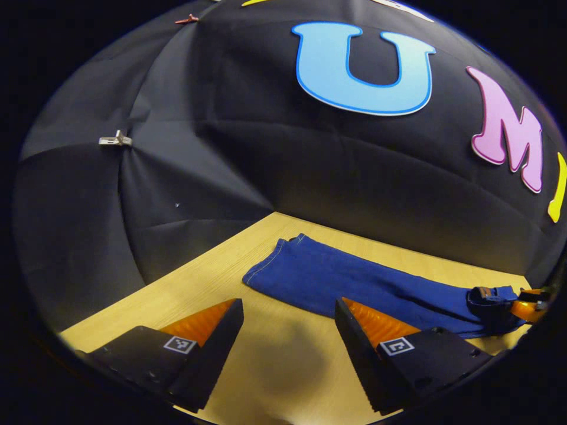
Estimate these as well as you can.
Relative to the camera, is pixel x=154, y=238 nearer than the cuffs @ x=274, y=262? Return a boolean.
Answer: False
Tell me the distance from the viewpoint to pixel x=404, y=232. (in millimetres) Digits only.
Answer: 427
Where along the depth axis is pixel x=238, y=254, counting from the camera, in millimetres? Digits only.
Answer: 373
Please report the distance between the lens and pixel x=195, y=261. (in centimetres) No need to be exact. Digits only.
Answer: 33
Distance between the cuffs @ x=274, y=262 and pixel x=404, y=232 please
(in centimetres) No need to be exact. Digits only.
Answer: 35
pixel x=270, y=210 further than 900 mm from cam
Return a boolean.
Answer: False
